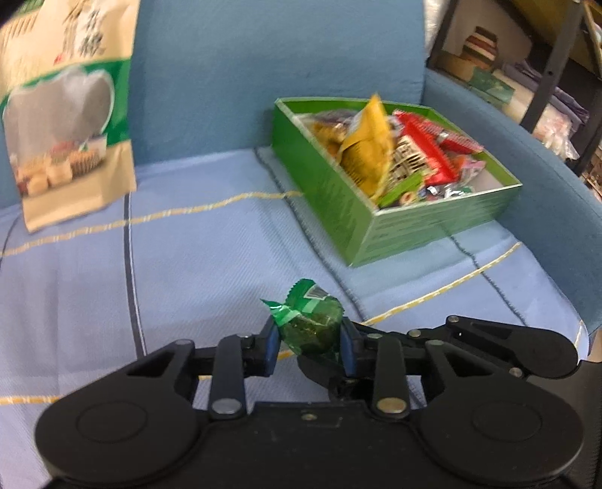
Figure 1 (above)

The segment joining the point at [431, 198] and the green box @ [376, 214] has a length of 3.8 in.
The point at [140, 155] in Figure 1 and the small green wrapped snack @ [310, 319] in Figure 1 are 11.2 in apart.
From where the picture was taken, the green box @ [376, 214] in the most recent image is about 7.7 in away.
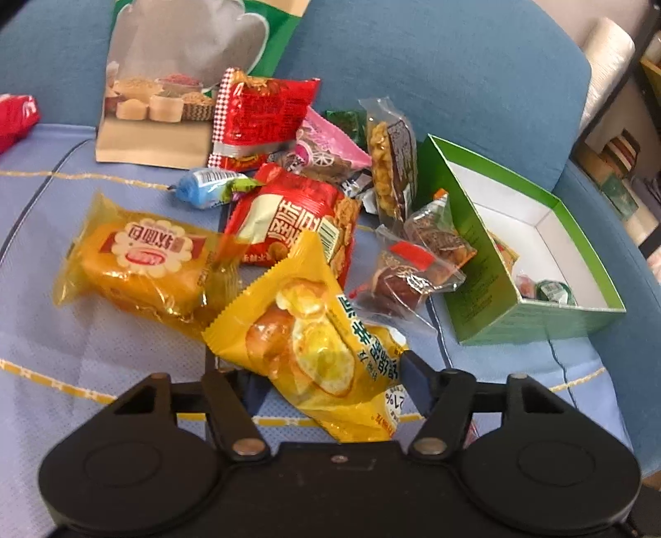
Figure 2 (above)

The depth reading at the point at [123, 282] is 4.5 in.
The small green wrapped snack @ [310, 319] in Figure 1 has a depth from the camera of 5.5 in.
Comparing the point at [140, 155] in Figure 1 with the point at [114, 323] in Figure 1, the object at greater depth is the point at [140, 155] in Figure 1.
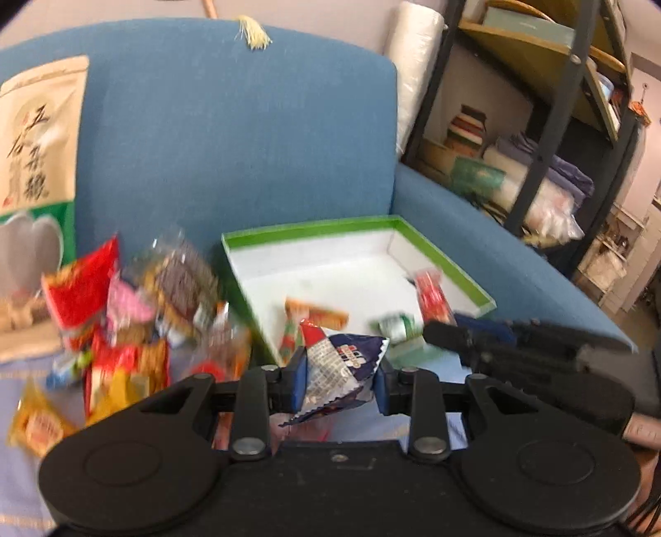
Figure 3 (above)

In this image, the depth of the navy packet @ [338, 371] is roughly 4.9 in.
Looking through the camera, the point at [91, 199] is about 9.4 in away.
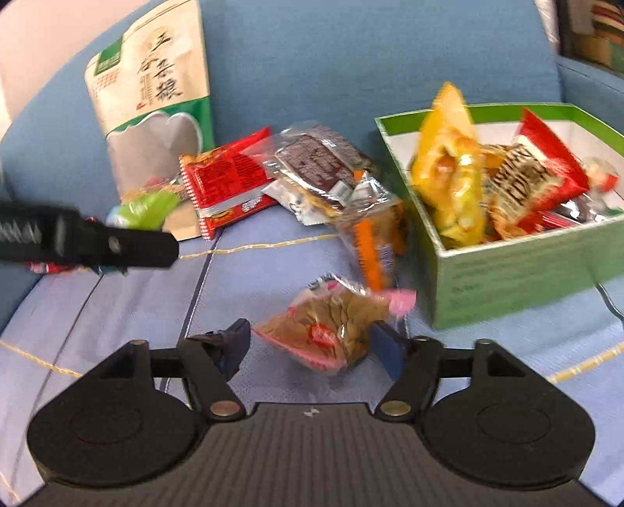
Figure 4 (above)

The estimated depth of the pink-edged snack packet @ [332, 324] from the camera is 5.2 in.
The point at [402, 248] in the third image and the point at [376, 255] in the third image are 1.8 in apart.
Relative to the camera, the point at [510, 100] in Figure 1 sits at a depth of 18.9 in.
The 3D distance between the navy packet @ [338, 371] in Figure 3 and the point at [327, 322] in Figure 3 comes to 8.0 in.
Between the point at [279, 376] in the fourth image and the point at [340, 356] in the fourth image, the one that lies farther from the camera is the point at [279, 376] in the fourth image.
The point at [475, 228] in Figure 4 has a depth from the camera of 5.7 in.
